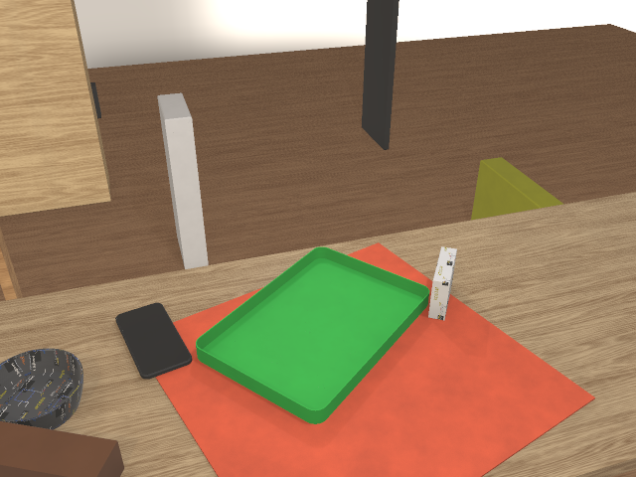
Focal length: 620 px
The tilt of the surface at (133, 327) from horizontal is 0 degrees.
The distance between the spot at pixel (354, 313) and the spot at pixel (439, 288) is 0.13 m.
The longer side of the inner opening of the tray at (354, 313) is 0.30 m.
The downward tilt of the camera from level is 33 degrees.
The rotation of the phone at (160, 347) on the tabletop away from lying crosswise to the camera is 60 degrees.
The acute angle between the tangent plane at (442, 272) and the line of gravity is 90 degrees.
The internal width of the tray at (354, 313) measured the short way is 0.21 m.
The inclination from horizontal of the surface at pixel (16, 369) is 76 degrees.
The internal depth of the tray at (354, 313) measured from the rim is 0.02 m.
